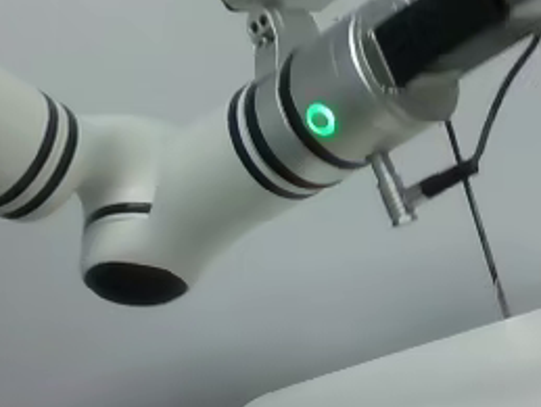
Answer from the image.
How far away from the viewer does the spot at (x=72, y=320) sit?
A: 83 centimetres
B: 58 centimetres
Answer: A
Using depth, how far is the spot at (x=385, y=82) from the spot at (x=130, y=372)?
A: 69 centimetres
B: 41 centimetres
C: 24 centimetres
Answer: B
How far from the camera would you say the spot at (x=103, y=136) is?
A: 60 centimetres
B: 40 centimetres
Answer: A
